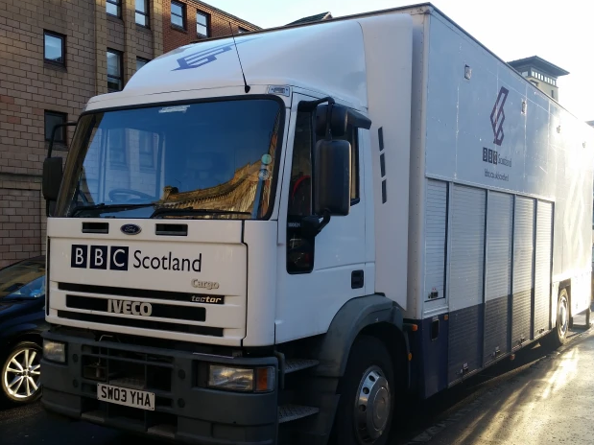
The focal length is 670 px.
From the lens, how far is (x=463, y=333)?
6.15 m

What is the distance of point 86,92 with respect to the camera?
23625 mm

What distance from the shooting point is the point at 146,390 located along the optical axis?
4176 mm

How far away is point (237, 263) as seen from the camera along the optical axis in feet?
12.9

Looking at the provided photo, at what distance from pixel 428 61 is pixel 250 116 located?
72.8 inches

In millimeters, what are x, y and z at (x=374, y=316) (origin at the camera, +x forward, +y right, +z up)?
(4820, 565, -687)

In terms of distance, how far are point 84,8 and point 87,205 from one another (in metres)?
21.0

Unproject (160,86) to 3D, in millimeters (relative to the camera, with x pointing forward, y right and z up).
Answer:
(4724, -952, 951)

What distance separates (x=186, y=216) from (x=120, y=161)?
79 cm

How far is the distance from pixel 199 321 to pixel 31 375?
3525mm

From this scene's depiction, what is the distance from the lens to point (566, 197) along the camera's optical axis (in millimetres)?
9717

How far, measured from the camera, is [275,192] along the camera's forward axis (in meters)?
4.04

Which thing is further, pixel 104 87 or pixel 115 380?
pixel 104 87

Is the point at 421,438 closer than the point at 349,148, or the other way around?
the point at 349,148

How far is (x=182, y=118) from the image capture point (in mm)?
4490

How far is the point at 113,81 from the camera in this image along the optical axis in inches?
986

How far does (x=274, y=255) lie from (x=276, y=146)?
2.22ft

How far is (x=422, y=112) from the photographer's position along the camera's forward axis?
5.29 metres

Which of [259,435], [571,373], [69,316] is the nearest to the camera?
[259,435]

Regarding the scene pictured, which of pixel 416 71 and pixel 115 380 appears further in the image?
pixel 416 71

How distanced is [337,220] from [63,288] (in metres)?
1.97

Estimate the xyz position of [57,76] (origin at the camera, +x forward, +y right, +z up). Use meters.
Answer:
(22.63, -7.97, 4.87)

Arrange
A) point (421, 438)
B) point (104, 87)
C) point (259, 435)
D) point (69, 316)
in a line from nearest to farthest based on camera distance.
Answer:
1. point (259, 435)
2. point (69, 316)
3. point (421, 438)
4. point (104, 87)
